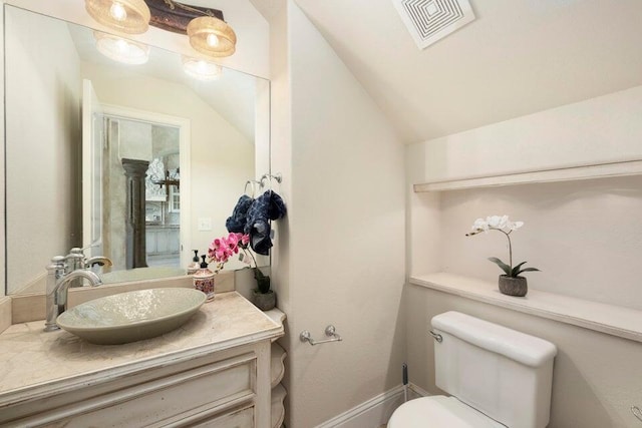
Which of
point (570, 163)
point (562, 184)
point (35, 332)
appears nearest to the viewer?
point (35, 332)

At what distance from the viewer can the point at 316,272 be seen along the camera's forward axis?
4.55 ft

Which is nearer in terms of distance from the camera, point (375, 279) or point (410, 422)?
point (410, 422)

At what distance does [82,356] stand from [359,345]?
4.00 ft

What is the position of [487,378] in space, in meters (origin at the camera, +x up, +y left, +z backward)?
(-0.70, -0.70, -1.17)

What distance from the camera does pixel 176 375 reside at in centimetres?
87

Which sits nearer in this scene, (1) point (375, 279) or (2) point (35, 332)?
(2) point (35, 332)

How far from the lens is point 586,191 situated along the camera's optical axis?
1318 millimetres

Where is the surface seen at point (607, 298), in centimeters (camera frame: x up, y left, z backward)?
(-38, -130, -125)

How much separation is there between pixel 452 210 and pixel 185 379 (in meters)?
1.72

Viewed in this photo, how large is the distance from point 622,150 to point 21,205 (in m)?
2.28

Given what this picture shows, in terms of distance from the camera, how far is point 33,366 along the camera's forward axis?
0.77 meters

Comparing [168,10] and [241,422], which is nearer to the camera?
[241,422]

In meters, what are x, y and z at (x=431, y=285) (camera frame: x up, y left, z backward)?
(-0.42, -0.65, -1.62)

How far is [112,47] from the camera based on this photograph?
124 centimetres

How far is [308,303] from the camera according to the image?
137 centimetres

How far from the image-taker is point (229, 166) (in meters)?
1.55

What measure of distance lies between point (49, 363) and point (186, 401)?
39 cm

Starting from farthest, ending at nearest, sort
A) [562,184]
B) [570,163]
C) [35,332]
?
1. [562,184]
2. [570,163]
3. [35,332]

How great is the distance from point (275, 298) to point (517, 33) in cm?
155

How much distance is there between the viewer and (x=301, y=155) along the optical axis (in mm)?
1348

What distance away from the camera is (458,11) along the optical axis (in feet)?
3.56

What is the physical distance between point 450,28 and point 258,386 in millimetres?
1593
